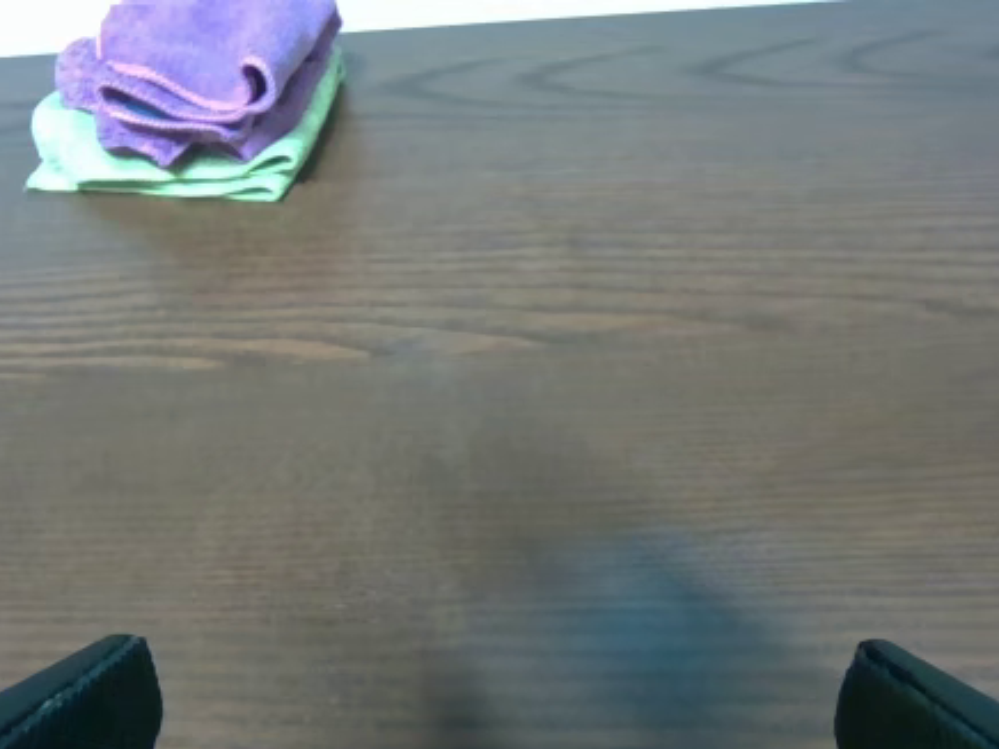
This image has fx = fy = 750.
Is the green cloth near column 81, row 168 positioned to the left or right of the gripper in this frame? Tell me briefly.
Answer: Should be left.
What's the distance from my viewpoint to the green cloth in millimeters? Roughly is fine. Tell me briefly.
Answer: Roughly 401 millimeters from the viewpoint.
